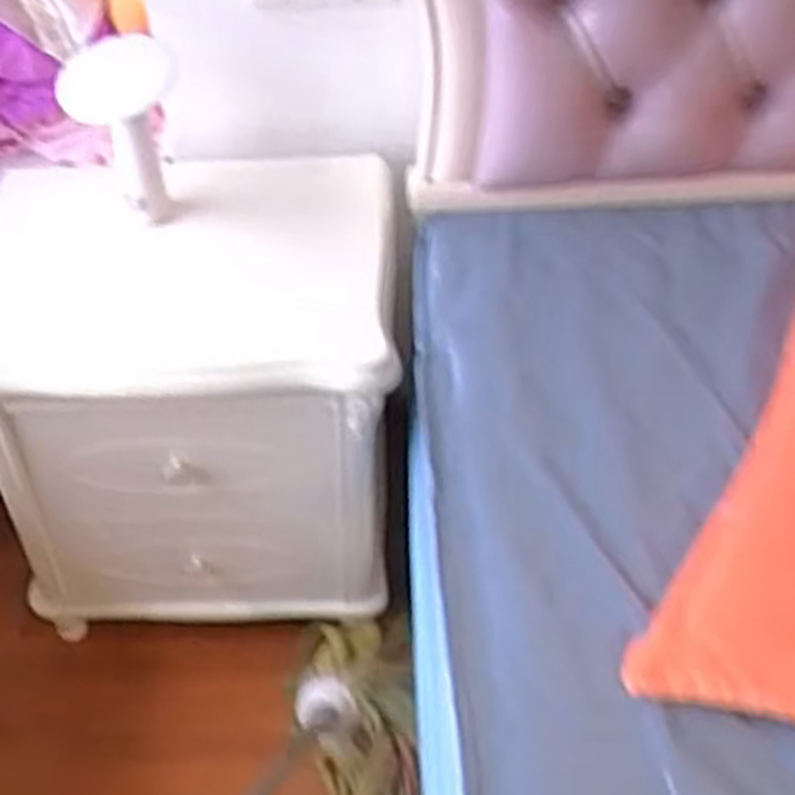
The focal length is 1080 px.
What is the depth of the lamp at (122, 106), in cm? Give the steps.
Opposite edges: (152, 37), (147, 220)
Real size: about 19.3 cm
Apparent size = sqrt((152 - 147)^2 + (220 - 37)^2) = 183 px
Distance = focal length * real size / apparent size = 1080 * 19.3 / 183 = 113.9 cm
